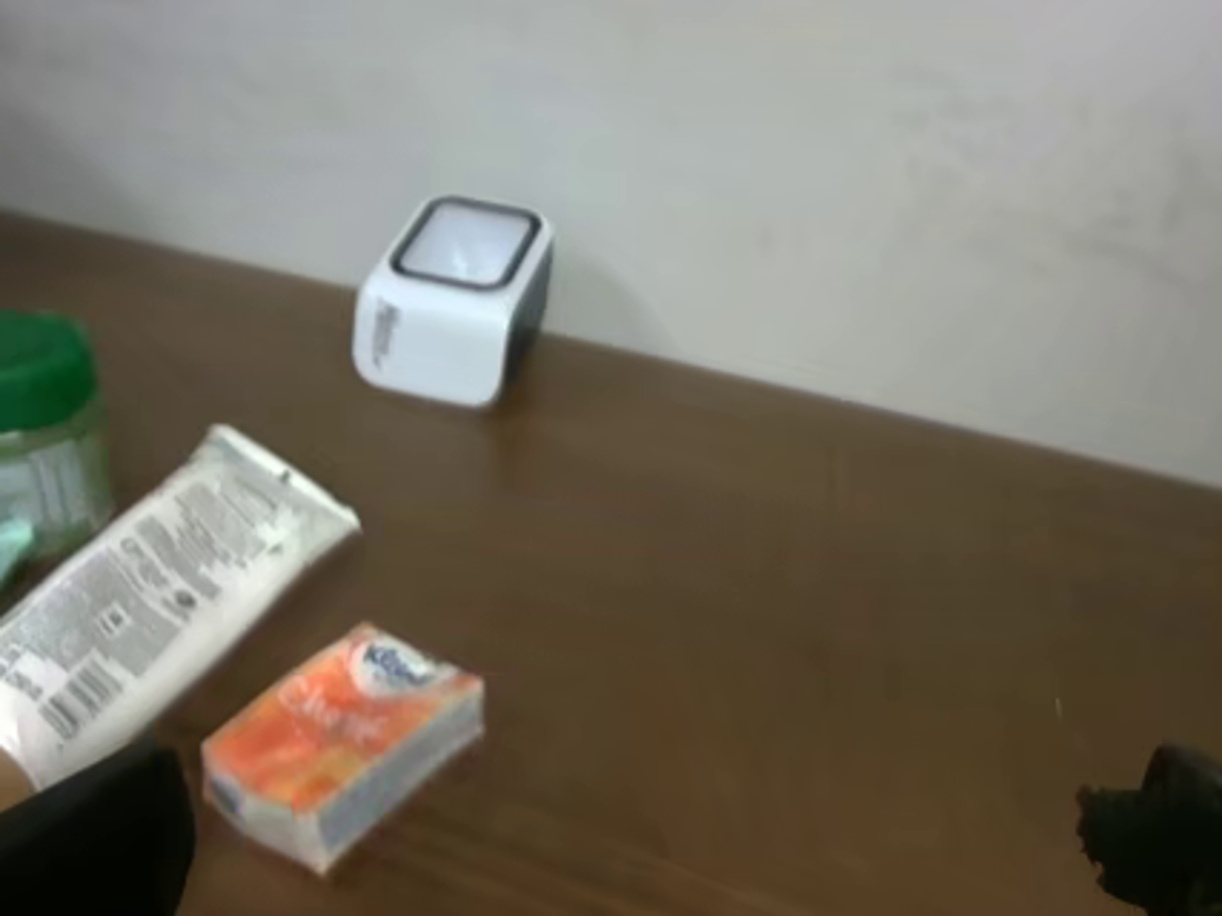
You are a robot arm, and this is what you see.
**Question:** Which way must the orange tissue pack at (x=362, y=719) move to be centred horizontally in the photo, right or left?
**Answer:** right

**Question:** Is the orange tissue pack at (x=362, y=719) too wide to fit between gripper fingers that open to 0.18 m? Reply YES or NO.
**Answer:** NO

